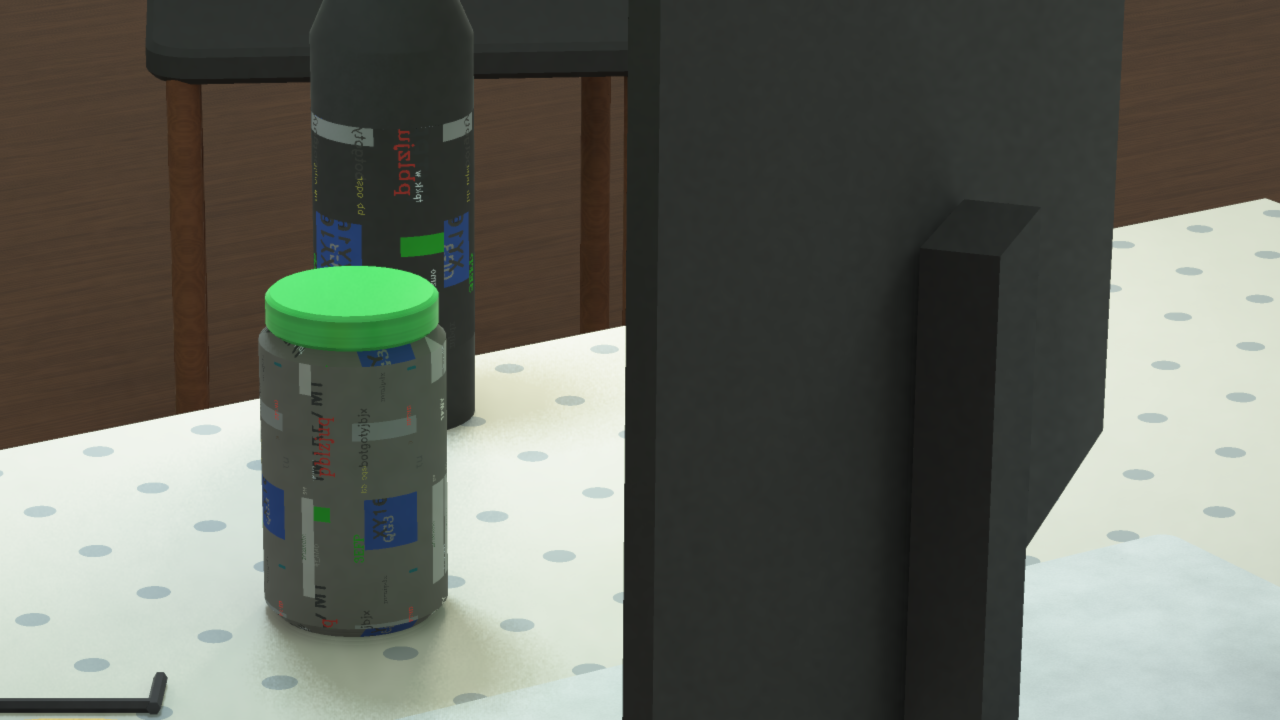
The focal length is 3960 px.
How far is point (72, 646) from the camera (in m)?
1.623
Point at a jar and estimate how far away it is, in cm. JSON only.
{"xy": [353, 450], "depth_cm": 160.2}
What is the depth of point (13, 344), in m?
3.956
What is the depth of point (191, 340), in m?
3.325
